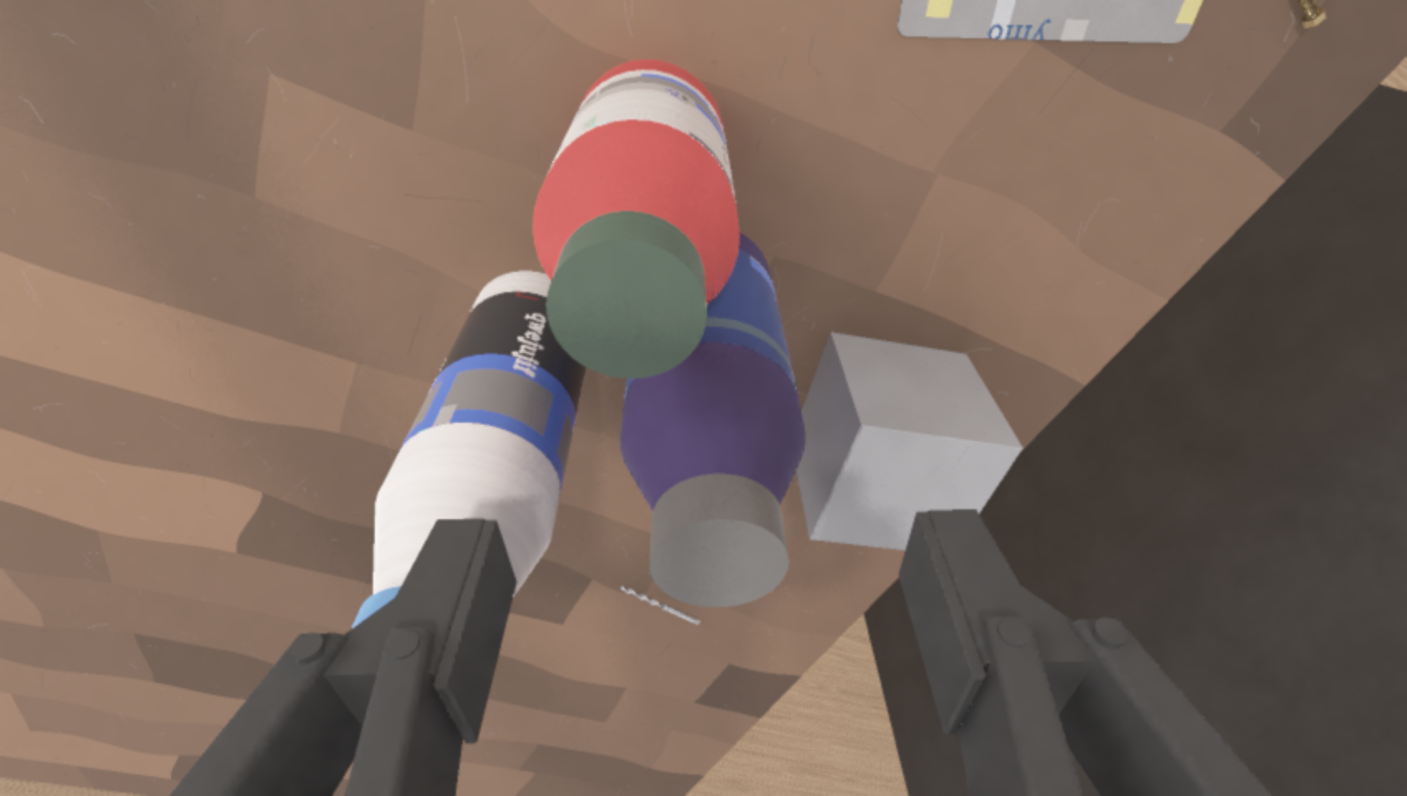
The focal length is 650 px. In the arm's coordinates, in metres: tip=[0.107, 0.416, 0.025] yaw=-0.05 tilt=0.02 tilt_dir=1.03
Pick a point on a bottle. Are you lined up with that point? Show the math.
Bottle: at (720, 448)
Spot straight below the gripper: (706, 533)
Offset right in the image ≈ 0.004 m
Offset up in the image ≈ 0.005 m
Image right, in the arm's axes = (cos(yaw), sin(yaw)) = (cos(-0.05), sin(-0.05)) = (0.999, -0.050)
Image up, in the arm's axes = (-sin(yaw), cos(yaw)) = (0.050, 0.999)
Move = offset right · image right + offset up · image up = 0.004 · (0.999, -0.050) + 0.005 · (0.050, 0.999) = (0.004, 0.005) m
Goal = tip + move = (0.107, 0.416) + (0.004, 0.005) = (0.111, 0.421) m
Length of the move = √(0.004² + 0.005²) = 0.006 m
Lined up (within 0.02 m)? 0.006 < 0.02, so yes
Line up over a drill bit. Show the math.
Drill bit: at (662, 606)
Spot straight below the gripper: (706, 533)
Offset right in the image ≈ -0.023 m
Offset up in the image ≈ -0.204 m
Image right, in the arm's axes = (cos(yaw), sin(yaw)) = (cos(-0.05), sin(-0.05)) = (0.999, -0.050)
Image up, in the arm's axes = (-sin(yaw), cos(yaw)) = (0.050, 0.999)
Move = offset right · image right + offset up · image up = -0.023 · (0.999, -0.050) + (-0.204) · (0.050, 0.999) = (-0.033, -0.203) m
Goal = tip + move = (0.107, 0.416) + (-0.033, -0.203) = (0.074, 0.213) m
Length of the move = √((-0.033)² + (-0.203)²) = 0.206 m
Lined up to begin with (within 0.02 m)? 0.206 ≥ 0.02, so no
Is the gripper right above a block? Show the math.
Block: at (896, 440)
Spot straight below the gripper: (706, 533)
Offset right in the image ≈ 0.063 m
Offset up in the image ≈ -0.038 m, ignoring height (the point only appears above the landing spot because of the viewpoint)
Image right, in the arm's axes = (cos(yaw), sin(yaw)) = (cos(-0.05), sin(-0.05)) = (0.999, -0.050)
Image up, in the arm's axes = (-sin(yaw), cos(yaw)) = (0.050, 0.999)
Move = offset right · image right + offset up · image up = 0.063 · (0.999, -0.050) + (-0.038) · (0.050, 0.999) = (0.061, -0.041) m
Goal = tip + move = (0.107, 0.416) + (0.061, -0.041) = (0.168, 0.375) m
Length of the move = √(0.061² + (-0.041)²) = 0.073 m
Lined up (within 0.02 m)? 0.073 ≥ 0.02, so no
